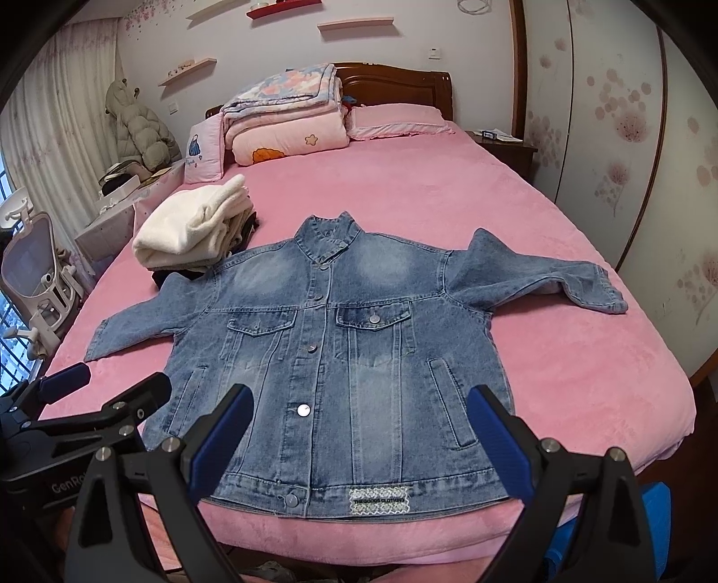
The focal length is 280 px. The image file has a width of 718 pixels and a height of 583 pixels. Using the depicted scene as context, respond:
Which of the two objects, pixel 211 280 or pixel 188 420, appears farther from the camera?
pixel 211 280

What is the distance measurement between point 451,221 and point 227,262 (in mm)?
563

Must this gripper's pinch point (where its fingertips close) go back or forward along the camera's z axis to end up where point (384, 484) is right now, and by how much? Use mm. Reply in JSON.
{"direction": "forward", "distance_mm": 133}

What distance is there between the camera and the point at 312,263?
22.69 inches

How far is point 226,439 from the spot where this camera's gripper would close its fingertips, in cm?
6.9

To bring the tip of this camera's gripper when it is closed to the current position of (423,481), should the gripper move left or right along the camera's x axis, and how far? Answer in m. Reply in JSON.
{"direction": "right", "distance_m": 0.070}

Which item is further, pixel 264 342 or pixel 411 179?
pixel 411 179

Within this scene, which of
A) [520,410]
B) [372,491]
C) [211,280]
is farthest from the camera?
[211,280]

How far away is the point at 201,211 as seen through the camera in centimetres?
52.0

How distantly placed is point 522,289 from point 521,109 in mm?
2102

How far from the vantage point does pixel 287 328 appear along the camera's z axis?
0.449 m

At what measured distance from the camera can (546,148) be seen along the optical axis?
1.360m

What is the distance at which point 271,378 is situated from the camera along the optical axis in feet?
1.239

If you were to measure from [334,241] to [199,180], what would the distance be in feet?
3.990

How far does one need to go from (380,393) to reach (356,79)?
76.28 inches

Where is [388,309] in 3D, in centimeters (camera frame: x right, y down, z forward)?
(4.7, 0.3, 45.7)

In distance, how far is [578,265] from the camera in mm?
471

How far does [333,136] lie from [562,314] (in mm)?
1301

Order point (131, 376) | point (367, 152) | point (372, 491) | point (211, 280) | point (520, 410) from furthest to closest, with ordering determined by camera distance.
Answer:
point (367, 152) > point (211, 280) > point (131, 376) > point (520, 410) > point (372, 491)

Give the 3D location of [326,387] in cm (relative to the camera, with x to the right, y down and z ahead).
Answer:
(-4.6, 10.8, 36.1)

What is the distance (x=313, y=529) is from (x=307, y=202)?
84.2 centimetres

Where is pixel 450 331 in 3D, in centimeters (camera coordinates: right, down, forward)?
(13.8, 3.6, 40.6)

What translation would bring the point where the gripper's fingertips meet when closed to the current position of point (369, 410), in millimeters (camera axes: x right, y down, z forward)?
(10, 92, 200)

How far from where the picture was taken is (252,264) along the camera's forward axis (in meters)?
0.600

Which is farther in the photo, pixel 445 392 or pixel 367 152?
pixel 367 152

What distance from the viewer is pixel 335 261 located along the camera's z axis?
1.874 ft

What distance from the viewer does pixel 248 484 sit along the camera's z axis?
263 mm
